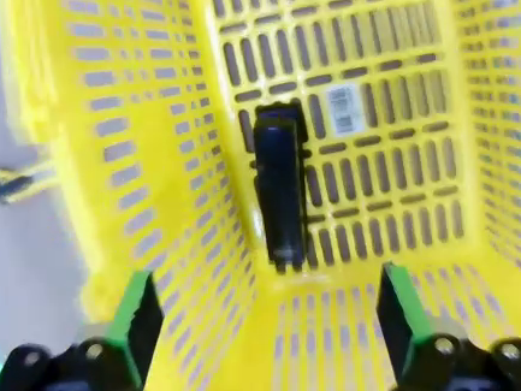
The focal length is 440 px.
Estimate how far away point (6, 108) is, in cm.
33.2
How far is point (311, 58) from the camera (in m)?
0.284
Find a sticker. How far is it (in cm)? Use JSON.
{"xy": [345, 107], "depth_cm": 28.7}
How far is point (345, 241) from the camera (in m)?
0.305
